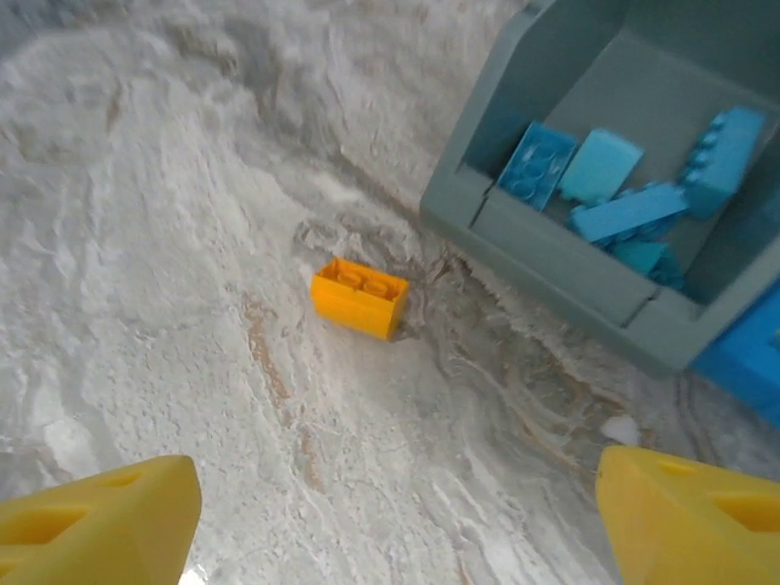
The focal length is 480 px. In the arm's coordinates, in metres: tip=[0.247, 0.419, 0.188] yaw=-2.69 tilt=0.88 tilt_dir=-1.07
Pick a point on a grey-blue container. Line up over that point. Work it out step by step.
Grey-blue container: pixel (549, 250)
Spot straight below the gripper: (413, 498)
Error right in the picture ≈ 0.071 m
Error up in the picture ≈ 0.110 m
Picture right, in the arm's axes = (cos(yaw), sin(yaw)) = (cos(-2.69), sin(-2.69)) = (-0.900, -0.436)
Picture up, in the arm's axes = (-sin(yaw), cos(yaw)) = (0.436, -0.900)
Move = error right × picture right + error up × picture up = 0.071 × (-0.900, -0.436) + 0.110 × (0.436, -0.900) = (-0.016, -0.130) m
Goal = tip + move = (0.247, 0.419) + (-0.016, -0.130) = (0.231, 0.289) m
Distance to move = √((-0.016)² + (-0.130)²) = 0.131 m
Lined up before moving (within 0.02 m)? 0.131 ≥ 0.02, so no
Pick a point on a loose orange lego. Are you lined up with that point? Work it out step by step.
Loose orange lego: pixel (357, 296)
Spot straight below the gripper: (413, 498)
Error right in the picture ≈ -0.026 m
Error up in the picture ≈ 0.097 m
Picture right, in the arm's axes = (cos(yaw), sin(yaw)) = (cos(-2.69), sin(-2.69)) = (-0.900, -0.436)
Picture up, in the arm's axes = (-sin(yaw), cos(yaw)) = (0.436, -0.900)
Move = error right × picture right + error up × picture up = -0.026 × (-0.900, -0.436) + 0.097 × (0.436, -0.900) = (0.066, -0.076) m
Goal = tip + move = (0.247, 0.419) + (0.066, -0.076) = (0.313, 0.343) m
Distance to move = √(0.066² + (-0.076)²) = 0.101 m
Lined up (within 0.02 m)? 0.101 ≥ 0.02, so no
